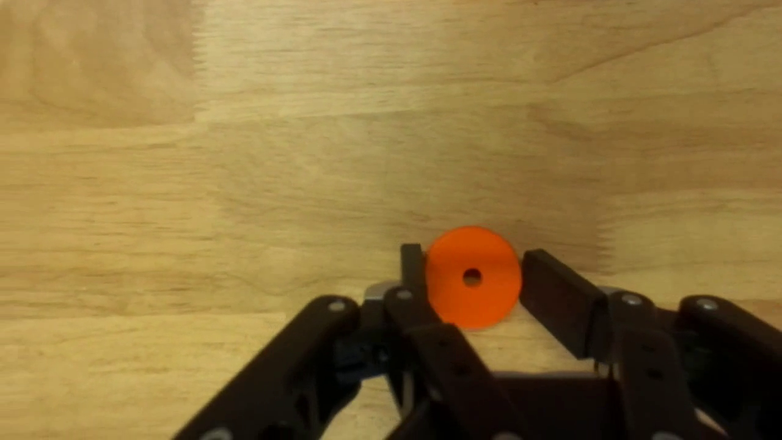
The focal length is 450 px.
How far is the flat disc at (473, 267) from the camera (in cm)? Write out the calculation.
Physical span ≈ 3.5 cm
Opposite edges: (473, 226), (473, 329)
Span in pixels = 329 - 226 = 103 px
Distance from the camera = focal length · physical span / span in pixels = 450 · 3.5 / 103 = 15.3 cm
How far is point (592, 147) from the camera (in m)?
0.167
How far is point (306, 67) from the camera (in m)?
0.175
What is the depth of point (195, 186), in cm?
17.8
